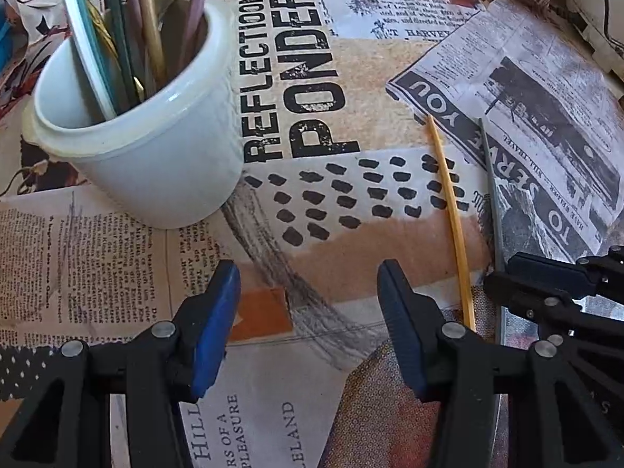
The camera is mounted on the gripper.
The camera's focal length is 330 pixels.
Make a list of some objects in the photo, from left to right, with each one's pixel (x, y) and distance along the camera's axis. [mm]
white ceramic pot: [171, 160], 116 mm
wooden chopstick: [462, 268], 163 mm

